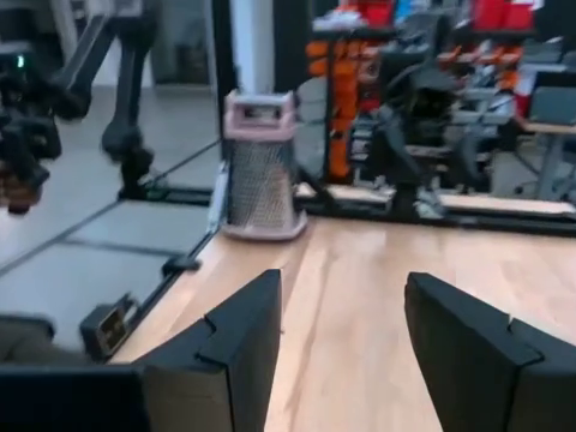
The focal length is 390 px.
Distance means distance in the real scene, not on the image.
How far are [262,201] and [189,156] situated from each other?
2.926 meters

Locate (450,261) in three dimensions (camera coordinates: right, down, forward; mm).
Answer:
(272, 75, 641)

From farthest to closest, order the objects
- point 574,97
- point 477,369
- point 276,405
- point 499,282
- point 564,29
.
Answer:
point 564,29 → point 574,97 → point 499,282 → point 276,405 → point 477,369

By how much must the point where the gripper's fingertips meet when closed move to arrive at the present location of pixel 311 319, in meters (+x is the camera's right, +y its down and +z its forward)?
(0.016, 0.118, 0.409)

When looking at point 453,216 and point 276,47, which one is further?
point 276,47

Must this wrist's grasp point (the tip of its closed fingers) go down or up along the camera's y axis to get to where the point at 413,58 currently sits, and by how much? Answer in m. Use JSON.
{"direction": "up", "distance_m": 0.207}

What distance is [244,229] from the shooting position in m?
0.707

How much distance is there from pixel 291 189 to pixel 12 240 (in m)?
2.398

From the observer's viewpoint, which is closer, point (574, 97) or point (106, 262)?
point (574, 97)

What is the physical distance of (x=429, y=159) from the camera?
462 millimetres

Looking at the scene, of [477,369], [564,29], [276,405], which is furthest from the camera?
[564,29]

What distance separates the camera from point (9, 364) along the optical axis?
0.706 m

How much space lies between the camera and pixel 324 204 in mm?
803

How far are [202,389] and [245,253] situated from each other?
63.1 cm

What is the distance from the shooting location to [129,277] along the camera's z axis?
201.5 cm

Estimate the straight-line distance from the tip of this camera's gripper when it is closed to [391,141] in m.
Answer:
0.344

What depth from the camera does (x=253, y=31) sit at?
430.1 cm

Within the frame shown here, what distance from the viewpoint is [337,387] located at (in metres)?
0.416

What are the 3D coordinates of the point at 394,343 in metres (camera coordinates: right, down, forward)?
(0.130, 0.157, 0.472)

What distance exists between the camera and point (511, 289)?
56.4 cm

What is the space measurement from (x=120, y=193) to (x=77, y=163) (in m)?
3.247

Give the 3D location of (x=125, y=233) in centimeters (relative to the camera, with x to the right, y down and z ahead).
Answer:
(-100.3, 10.9, 245.9)

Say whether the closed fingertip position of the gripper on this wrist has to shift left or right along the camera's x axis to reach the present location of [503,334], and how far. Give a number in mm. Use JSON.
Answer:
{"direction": "right", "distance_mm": 23}

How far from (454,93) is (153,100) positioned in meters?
5.330

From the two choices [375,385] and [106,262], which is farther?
[106,262]

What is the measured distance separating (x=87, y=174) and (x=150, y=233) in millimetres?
1405

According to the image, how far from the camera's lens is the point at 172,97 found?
520.8cm
